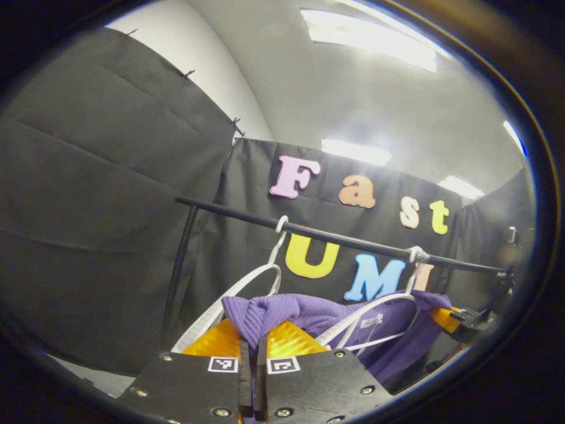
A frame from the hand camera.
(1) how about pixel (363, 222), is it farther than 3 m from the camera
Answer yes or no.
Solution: no
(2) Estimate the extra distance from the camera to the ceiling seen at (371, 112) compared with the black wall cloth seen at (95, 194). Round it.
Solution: Relative to the camera, the ceiling seen at (371, 112) is deeper than the black wall cloth seen at (95, 194) by 1.6 m.
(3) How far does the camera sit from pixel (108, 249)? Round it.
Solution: The photo places pixel (108, 249) at a depth of 0.5 m.
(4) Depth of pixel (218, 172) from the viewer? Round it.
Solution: The range from the camera to pixel (218, 172) is 1.3 m.
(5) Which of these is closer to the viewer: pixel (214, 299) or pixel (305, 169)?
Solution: Between pixel (214, 299) and pixel (305, 169), the one more in the foreground is pixel (214, 299).
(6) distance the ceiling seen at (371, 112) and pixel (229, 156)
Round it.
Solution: A string stretched from the ceiling seen at (371, 112) to pixel (229, 156) would measure 2.1 m.
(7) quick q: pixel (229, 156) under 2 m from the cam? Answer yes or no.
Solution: yes
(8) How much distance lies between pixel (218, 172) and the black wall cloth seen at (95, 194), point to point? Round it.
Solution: The real-world distance between pixel (218, 172) and the black wall cloth seen at (95, 194) is approximately 0.9 m.
